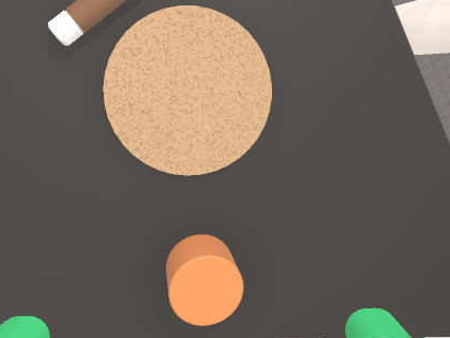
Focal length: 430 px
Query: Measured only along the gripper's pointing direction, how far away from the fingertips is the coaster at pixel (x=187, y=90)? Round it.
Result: 11 centimeters
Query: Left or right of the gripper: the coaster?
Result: Left
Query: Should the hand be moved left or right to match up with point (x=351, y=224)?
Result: Right
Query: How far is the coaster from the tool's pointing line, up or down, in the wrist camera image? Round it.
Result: 7 centimeters up
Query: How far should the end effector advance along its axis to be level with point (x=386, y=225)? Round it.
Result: 15 centimeters
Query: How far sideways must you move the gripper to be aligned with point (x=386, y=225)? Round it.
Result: 10 centimeters right
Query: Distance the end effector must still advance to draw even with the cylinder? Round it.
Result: 10 centimeters
